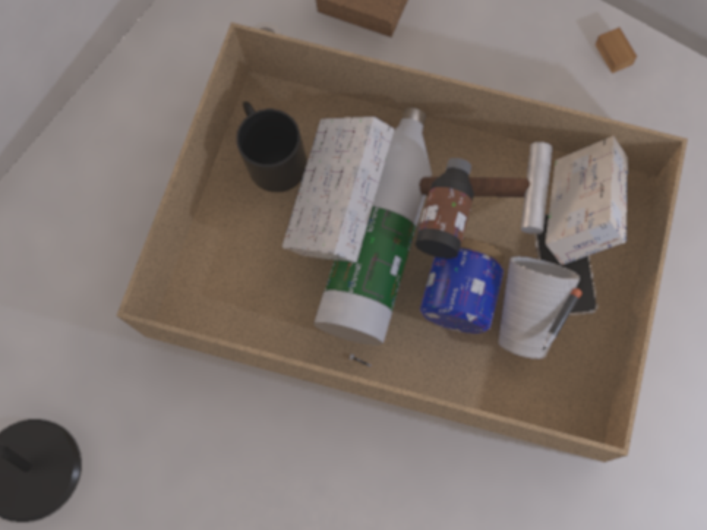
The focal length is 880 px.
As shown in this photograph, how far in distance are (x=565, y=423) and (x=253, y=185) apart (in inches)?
20.30

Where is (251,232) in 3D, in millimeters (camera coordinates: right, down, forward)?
(-135, -44, 1184)

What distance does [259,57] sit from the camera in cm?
120.2

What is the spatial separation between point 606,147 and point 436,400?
39.2 centimetres

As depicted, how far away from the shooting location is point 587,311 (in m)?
1.121

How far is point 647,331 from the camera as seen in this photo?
100.1cm

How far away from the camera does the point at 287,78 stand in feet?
4.056

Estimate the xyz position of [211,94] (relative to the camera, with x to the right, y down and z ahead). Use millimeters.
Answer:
(-178, -216, 1129)

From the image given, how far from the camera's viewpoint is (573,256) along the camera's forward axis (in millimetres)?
1040

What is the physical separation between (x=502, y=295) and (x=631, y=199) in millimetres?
225

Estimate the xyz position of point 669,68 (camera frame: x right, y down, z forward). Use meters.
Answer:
(0.454, -0.283, 1.224)

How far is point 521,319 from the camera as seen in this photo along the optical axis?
1.052 m

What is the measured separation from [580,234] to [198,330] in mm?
496

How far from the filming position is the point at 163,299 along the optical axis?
1.165 meters

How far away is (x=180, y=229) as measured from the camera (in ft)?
3.795

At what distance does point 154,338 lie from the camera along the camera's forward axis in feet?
3.766
